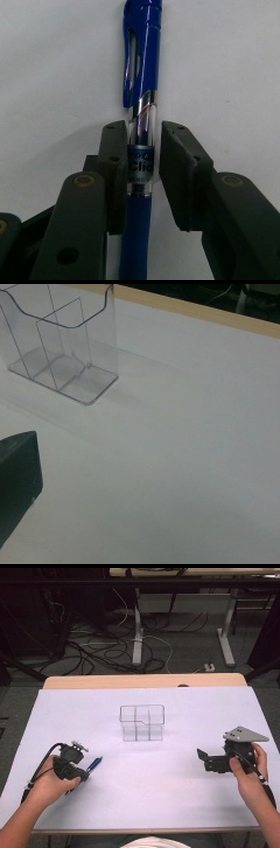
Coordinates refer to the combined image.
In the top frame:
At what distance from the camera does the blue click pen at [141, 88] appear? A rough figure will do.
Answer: 10cm.
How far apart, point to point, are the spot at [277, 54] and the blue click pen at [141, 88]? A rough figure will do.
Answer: 7cm.
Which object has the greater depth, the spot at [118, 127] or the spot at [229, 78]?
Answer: The spot at [229, 78].
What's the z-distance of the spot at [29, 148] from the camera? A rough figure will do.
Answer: 11cm.
